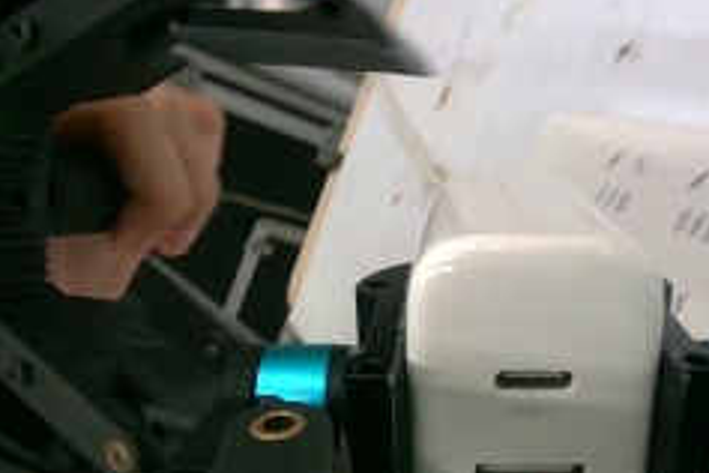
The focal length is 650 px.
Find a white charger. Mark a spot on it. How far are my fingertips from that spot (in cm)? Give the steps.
Where the fingertips would meet: pixel (490, 315), depth ≈ 11.2 cm
White charger: pixel (533, 420), depth ≈ 8.1 cm
Ahead = object depth − fingertip depth = 8.1 − 11.2 = -3.1 cm
Right of the fingertips ≈ 0.3 cm
Down from the fingertips ≈ 1.1 cm
Straight-line distance = √(ahead² + right² + down²) = √((-3.1)² + 0.3² + 1.1²) = 3.3 cm
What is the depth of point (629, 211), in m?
0.235
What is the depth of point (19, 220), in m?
0.137
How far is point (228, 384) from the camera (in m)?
0.086
